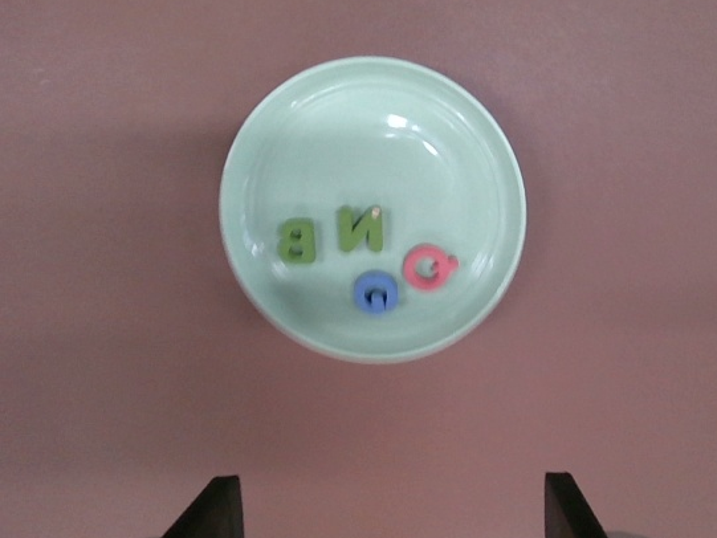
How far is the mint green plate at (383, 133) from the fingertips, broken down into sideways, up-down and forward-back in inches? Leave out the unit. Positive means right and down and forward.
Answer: (-0.6, -5.7, 7.6)
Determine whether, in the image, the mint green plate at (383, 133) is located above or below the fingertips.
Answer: above
